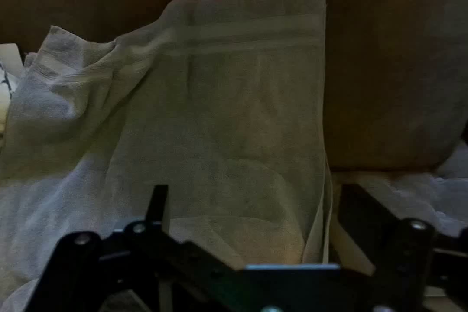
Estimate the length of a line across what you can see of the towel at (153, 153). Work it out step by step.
Actual span ≈ 76.2 cm
Opposite edges: (0, 158), (323, 148)
Span in pixels = √((323 - 0)² + (158 - 148)²) = 323 px
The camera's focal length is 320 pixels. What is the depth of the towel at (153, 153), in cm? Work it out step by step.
Depth = focal length × actual span / span in pixels = 320 × 76.2 / 323 = 75.5 cm
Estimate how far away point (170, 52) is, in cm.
74.7
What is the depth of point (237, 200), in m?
0.72
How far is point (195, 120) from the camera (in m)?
0.80
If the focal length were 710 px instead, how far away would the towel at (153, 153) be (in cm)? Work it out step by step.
Depth = focal length × actual span / span in pixels = 710 × 76.2 / 323 = 167.5 cm
